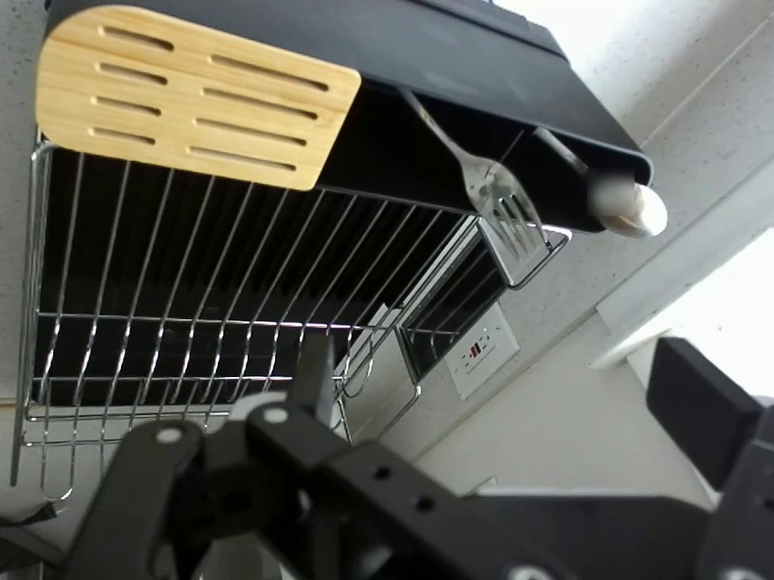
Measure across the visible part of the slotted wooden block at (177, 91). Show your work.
Physical size ≈ 10.9 cm
Endpoints: (38, 66), (342, 122)
Size in pixels = √((342 - 38)² + (122 - 66)²) = 309 px
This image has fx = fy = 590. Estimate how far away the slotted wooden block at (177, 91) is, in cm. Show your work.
Distance = focal length · physical size / size in pixels = 590 · 10.9 / 309 = 20.8 cm
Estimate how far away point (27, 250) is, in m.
0.40
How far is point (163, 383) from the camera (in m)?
0.55
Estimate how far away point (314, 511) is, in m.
0.10
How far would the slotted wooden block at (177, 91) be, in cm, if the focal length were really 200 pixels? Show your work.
Distance = focal length · physical size / size in pixels = 200 · 10.9 / 309 = 7.1 cm
